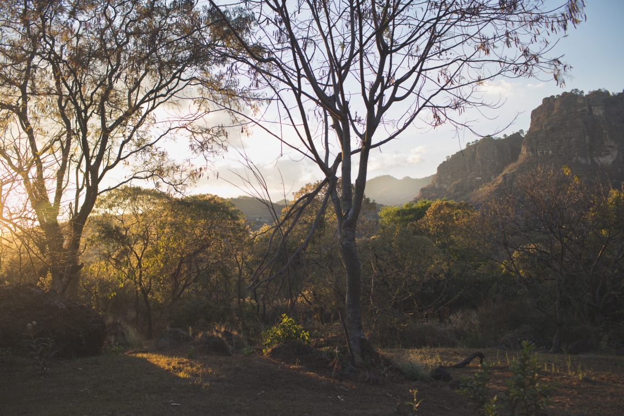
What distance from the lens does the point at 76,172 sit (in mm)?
11703

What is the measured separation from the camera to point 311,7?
19.1 ft

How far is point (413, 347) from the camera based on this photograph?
435 inches

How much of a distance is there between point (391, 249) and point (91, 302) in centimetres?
1256

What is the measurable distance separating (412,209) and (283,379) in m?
36.3

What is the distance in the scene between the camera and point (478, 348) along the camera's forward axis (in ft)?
35.1

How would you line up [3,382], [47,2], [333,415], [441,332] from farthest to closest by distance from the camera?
[441,332] > [47,2] > [3,382] > [333,415]

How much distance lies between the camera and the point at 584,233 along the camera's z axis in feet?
31.8

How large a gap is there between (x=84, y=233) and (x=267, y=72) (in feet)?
38.0

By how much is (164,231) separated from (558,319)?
13.4m

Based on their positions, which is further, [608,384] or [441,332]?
[441,332]

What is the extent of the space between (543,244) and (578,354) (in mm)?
5059

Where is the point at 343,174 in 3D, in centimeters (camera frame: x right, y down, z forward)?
(50, -54, 596)

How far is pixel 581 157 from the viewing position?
64.7 metres

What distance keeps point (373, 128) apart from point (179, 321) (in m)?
13.6

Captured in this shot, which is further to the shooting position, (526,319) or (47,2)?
(526,319)

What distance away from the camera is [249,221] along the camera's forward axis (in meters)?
21.1

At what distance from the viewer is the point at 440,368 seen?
238 inches

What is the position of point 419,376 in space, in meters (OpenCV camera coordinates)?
(1.66, 2.61, 5.79)

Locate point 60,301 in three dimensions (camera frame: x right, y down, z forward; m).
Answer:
(-5.02, 1.86, 7.45)

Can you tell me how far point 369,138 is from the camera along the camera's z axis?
607cm

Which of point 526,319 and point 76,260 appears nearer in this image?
point 76,260

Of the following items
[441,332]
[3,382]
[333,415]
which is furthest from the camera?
[441,332]
